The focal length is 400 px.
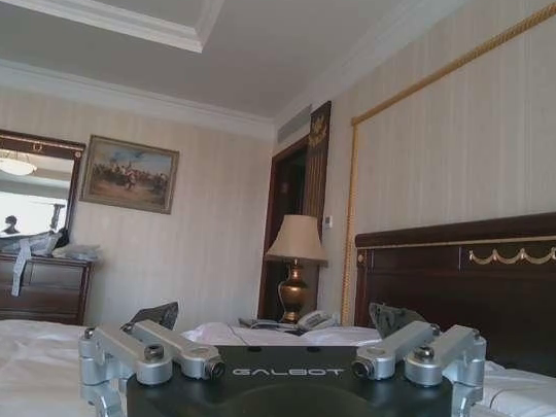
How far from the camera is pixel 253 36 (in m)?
2.759

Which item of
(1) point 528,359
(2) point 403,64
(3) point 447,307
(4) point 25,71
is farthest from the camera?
(4) point 25,71

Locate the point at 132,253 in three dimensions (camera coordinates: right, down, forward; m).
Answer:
(-1.305, 0.407, 3.536)

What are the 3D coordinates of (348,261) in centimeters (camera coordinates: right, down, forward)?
(43.9, 33.0, 255.1)

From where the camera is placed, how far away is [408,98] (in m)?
2.250

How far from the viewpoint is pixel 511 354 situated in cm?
142.4

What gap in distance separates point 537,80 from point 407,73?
2.713 feet

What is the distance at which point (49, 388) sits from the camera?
2.737ft

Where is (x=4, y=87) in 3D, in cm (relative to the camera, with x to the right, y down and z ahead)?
(-232.5, -103.7, 330.4)

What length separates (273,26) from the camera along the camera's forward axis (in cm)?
264.4

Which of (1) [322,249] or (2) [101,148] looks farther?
(2) [101,148]

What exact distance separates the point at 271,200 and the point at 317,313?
1732mm

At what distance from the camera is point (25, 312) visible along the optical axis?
275.7 cm

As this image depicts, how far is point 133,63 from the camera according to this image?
320.2 cm

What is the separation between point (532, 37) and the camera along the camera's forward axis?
1607mm

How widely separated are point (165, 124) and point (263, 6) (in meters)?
1.709

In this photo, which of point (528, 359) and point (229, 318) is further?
point (229, 318)

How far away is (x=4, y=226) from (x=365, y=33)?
310.1 centimetres

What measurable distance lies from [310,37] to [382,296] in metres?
1.748

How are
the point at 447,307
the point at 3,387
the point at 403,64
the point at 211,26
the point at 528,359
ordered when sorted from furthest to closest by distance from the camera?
the point at 211,26 → the point at 403,64 → the point at 447,307 → the point at 528,359 → the point at 3,387

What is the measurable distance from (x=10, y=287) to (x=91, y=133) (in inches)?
58.47

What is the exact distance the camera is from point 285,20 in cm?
256.5

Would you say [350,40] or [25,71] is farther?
[25,71]
